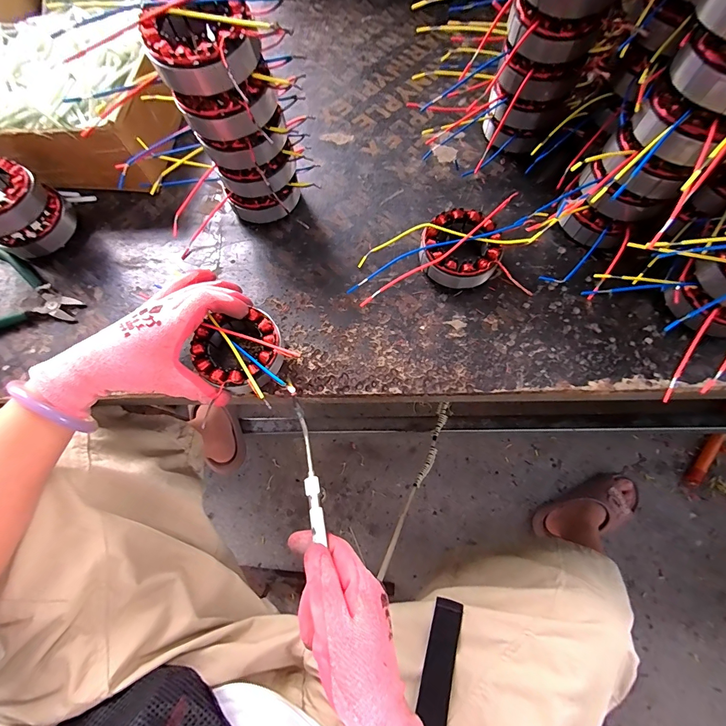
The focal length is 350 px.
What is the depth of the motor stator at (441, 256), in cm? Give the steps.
Edges: (360, 307), (515, 196)
True span ≈ 21.1 cm
Apparent span = sqrt((515 - 360)^2 + (307 - 196)^2) = 191 px
Distance = focal length * true span / apparent span = 350 * 21.1 / 191 = 38.7 cm
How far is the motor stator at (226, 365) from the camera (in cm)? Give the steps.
Edges: (189, 352), (294, 352)
True span ≈ 10.7 cm
Apparent span = 294 - 189 = 105 px
Distance = focal length * true span / apparent span = 350 * 10.7 / 105 = 35.7 cm
